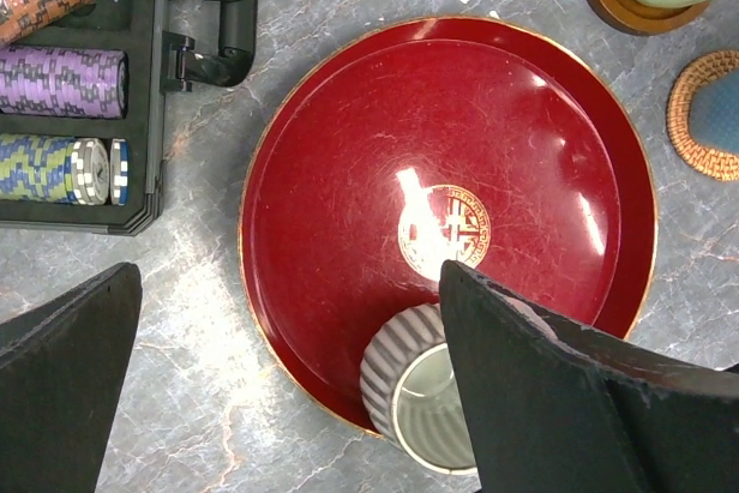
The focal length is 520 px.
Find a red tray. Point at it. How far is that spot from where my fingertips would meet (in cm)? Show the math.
Where the fingertips would meet: at (286, 271), depth ~ 14.9 cm
Red tray: at (354, 133), depth ~ 37.1 cm
Ahead = object depth - fingertip depth = 37.1 - 14.9 = 22.2 cm
Right of the fingertips ~ 4.6 cm
Down from the fingertips ~ -7.1 cm
Distance = sqrt(ahead**2 + right**2 + down**2) = sqrt(22.2**2 + 4.6**2 + (-7.1)**2) = 23.8 cm
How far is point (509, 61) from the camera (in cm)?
37.9
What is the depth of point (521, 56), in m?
0.378
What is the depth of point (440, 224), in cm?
38.2
